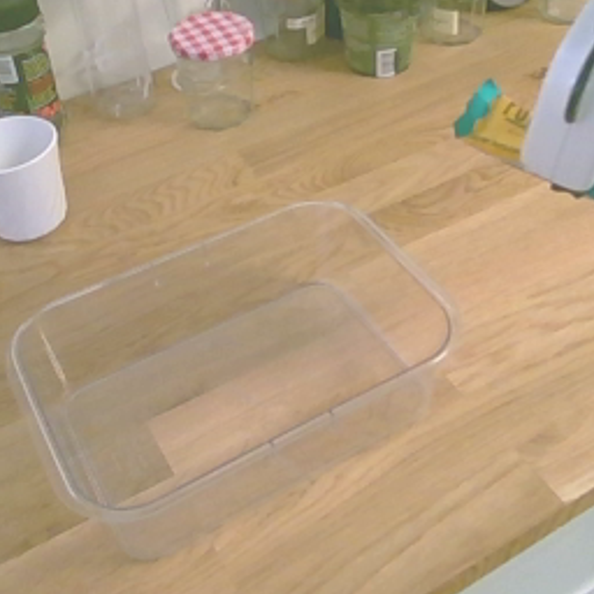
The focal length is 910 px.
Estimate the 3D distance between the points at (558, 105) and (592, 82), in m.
0.019
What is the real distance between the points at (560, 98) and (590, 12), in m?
0.040
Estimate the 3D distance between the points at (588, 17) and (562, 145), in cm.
5.5
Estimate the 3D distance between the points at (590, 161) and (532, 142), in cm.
2.6
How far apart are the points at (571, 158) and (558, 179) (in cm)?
1.6
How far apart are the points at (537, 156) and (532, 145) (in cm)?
0.6
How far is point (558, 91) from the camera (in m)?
0.381
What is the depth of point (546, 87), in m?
0.384
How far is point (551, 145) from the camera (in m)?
0.399
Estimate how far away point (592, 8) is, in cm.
38.8
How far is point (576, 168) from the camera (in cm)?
40.0
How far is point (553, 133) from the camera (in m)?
0.395
